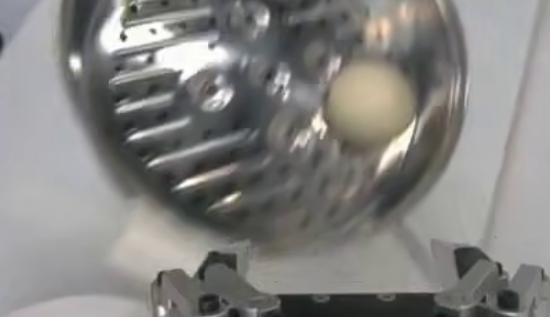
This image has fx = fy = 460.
**Question:** The surface at (26,185) — depth (millimeters)?
**Answer:** 464

**Question:** For this photo, is the surface at (251,123) or the surface at (501,200) closer to the camera?
**Answer:** surface at (251,123)

**Question:** Guess how far the surface at (244,251) is from the lens. I need it in millimeters.
**Answer:** 208

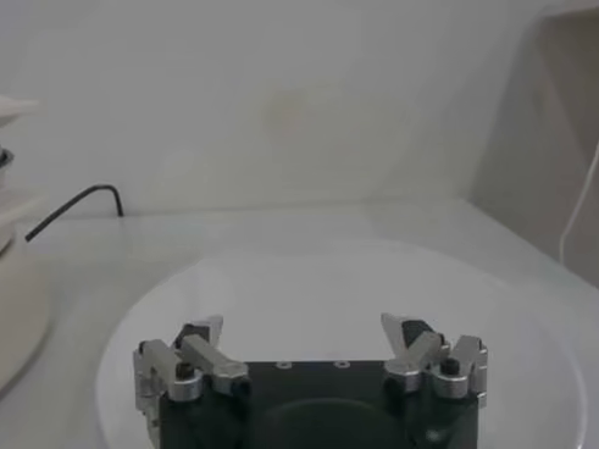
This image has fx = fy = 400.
**Question:** The surface at (137,84) — depth (millimeters)?
**Answer:** 543

**Question:** For this photo, is the surface at (378,154) or the surface at (539,392) closer to the camera?
**Answer:** surface at (539,392)

**Question:** Guess how far the surface at (261,186) is from the lens. I need it in millimeters.
**Answer:** 604

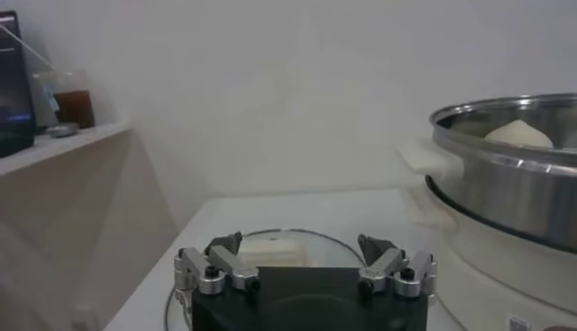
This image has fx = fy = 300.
**Question:** The surface at (244,30) — depth (millimeters)?
**Answer:** 611

**Question:** For this photo, is the surface at (96,150) or the surface at (250,307) closer to the camera?
**Answer:** surface at (250,307)

**Question:** Guess how far the surface at (343,84) is from the lens. I need it in millimeters.
**Answer:** 629

